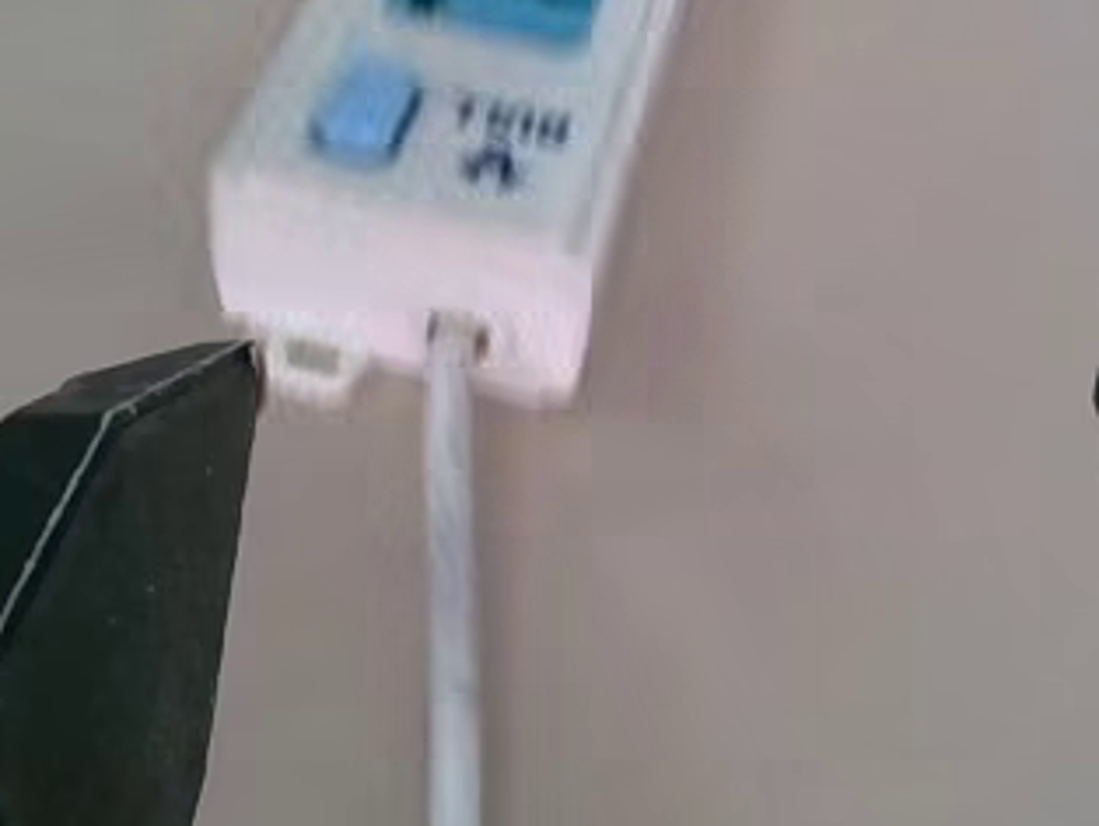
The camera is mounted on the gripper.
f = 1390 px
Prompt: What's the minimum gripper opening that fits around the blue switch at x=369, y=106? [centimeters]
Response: 1.4

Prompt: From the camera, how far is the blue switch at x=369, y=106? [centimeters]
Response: 21.2

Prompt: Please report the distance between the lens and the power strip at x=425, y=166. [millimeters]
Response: 209

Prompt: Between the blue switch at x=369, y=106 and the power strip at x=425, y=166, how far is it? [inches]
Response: 0.5

